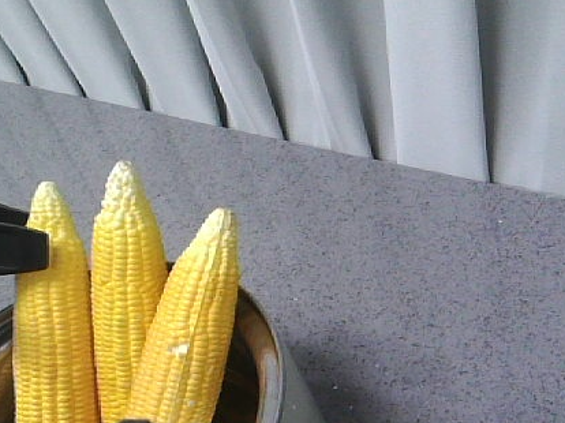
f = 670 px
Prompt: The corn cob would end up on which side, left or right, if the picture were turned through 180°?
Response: right

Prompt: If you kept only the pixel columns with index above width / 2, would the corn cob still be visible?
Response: no

